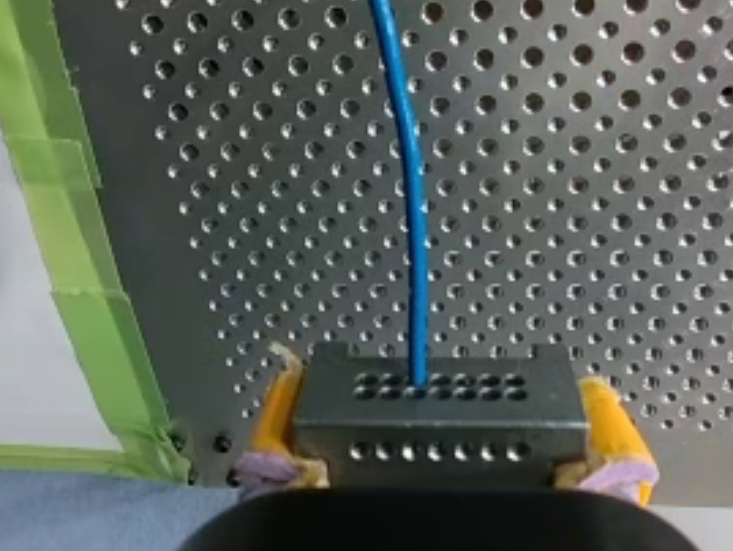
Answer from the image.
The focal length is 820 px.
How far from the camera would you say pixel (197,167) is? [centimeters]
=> 39.7 cm.
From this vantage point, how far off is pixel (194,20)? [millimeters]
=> 358 mm.
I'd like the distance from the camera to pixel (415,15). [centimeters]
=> 33.5 cm.
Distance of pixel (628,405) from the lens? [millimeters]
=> 437 mm.
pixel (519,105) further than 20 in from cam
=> No.
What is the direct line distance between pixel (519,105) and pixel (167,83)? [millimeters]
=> 156 mm.
